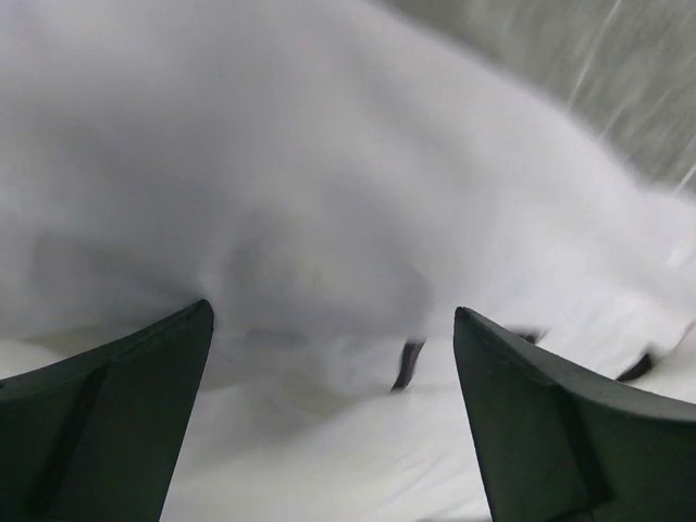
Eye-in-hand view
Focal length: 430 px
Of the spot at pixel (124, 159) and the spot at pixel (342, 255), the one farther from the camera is the spot at pixel (342, 255).
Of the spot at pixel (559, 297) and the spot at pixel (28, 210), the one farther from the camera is the spot at pixel (559, 297).
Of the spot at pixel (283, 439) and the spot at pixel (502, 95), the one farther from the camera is the spot at pixel (283, 439).
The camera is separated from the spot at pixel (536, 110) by 178 mm.
